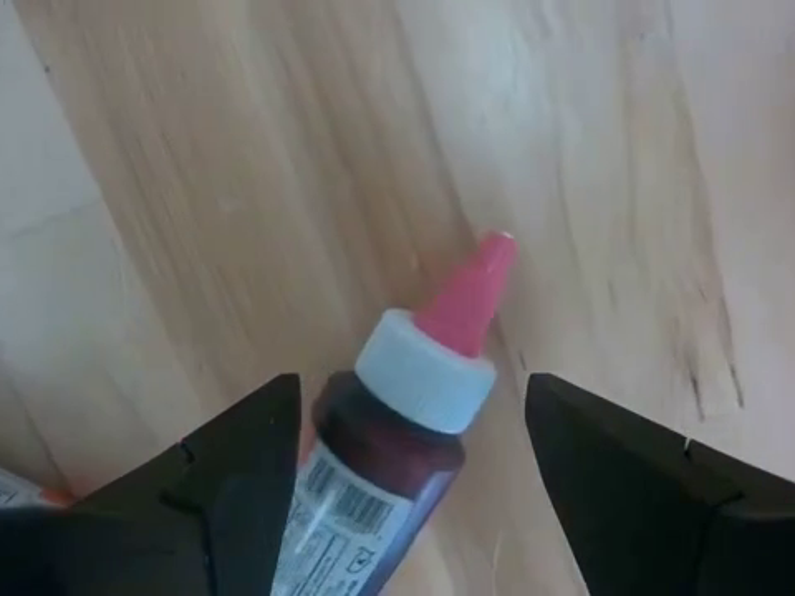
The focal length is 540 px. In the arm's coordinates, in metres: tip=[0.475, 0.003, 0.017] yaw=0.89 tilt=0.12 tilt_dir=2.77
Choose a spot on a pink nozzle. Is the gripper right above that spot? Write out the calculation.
Pink nozzle: pixel (454, 320)
Where the gripper would land: (415, 394)
Gap right in the picture ≈ 0.008 m
Gap up in the picture ≈ 0.016 m
Picture right, in the arm's axes = (cos(yaw), sin(yaw)) = (cos(0.89), sin(0.89)) = (0.629, 0.777)
Picture up, in the arm's axes = (-sin(yaw), cos(yaw)) = (-0.777, 0.629)
Move = gap right · picture right + gap up · picture up = 0.008 · (0.629, 0.777) + 0.016 · (-0.777, 0.629) = (-0.007, 0.016) m
Goal = tip + move = (0.475, 0.003) + (-0.007, 0.016) = (0.468, 0.019) m
Distance to move = √((-0.007)² + 0.016²) = 0.017 m
Lined up (within 0.02 m)? 0.017 < 0.02, so yes
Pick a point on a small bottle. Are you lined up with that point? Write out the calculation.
Small bottle: pixel (396, 408)
Where the gripper would land: (415, 394)
Gap right in the picture ≈ -0.004 m
Gap up in the picture ≈ 0.000 m
Picture right, in the arm's axes = (cos(yaw), sin(yaw)) = (cos(0.89), sin(0.89)) = (0.629, 0.777)
Picture up, in the arm's axes = (-sin(yaw), cos(yaw)) = (-0.777, 0.629)
Move = gap right · picture right + gap up · picture up = -0.004 · (0.629, 0.777) + 0.000 · (-0.777, 0.629) = (-0.003, -0.003) m
Goal = tip + move = (0.475, 0.003) + (-0.003, -0.003) = (0.472, 0.000) m
Distance to move = √((-0.003)² + (-0.003)²) = 0.004 m
Lined up (within 0.02 m)? 0.004 < 0.02, so yes
